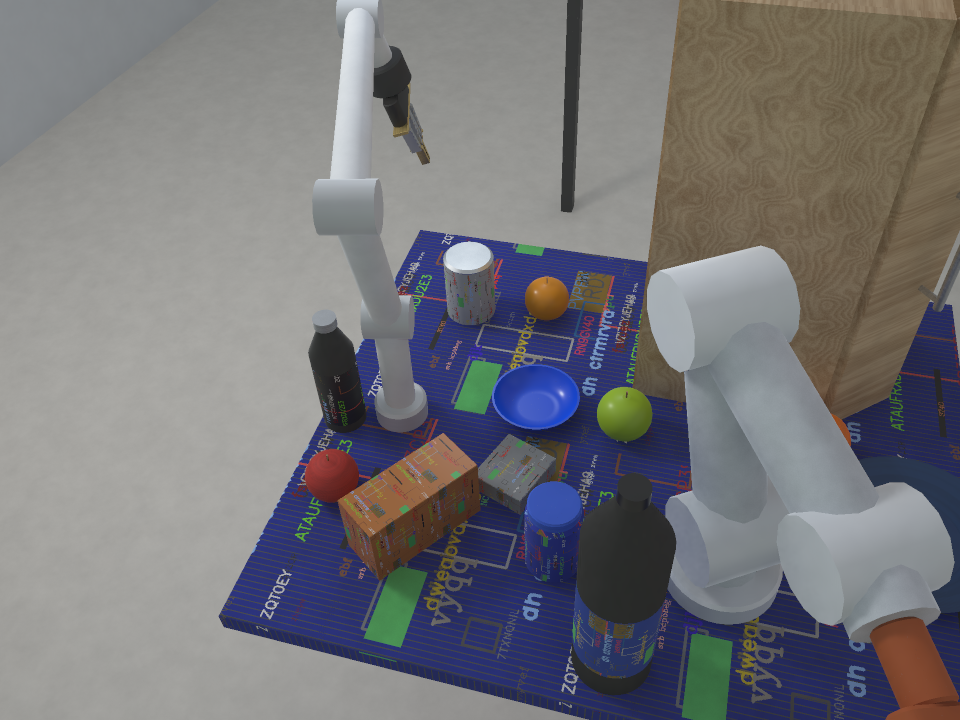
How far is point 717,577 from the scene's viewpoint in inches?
37.26

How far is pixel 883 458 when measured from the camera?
1142 mm

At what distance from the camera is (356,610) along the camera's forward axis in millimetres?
1043

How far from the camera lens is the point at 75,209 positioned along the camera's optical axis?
3.061 meters

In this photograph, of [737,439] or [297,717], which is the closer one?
[737,439]

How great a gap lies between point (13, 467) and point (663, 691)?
1.907 meters

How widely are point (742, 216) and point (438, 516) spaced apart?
0.495 metres

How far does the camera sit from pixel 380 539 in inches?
40.13

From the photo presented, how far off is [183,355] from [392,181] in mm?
985

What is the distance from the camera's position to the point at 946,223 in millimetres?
1010

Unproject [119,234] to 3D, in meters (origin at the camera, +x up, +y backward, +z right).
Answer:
(0.412, -2.952, -1.183)

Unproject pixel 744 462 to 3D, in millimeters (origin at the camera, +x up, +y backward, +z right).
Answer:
(-104, -914, 269)

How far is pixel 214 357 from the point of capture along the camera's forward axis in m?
2.530

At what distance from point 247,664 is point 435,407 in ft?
3.099

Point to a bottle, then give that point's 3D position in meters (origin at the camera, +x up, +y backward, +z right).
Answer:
[621,588], at (-0.205, -0.807, 0.127)

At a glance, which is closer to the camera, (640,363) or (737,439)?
(737,439)

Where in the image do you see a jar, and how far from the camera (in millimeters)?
[553, 531], 982 millimeters

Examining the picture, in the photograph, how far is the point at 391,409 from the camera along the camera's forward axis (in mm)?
1213

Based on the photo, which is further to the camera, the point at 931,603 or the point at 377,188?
the point at 377,188
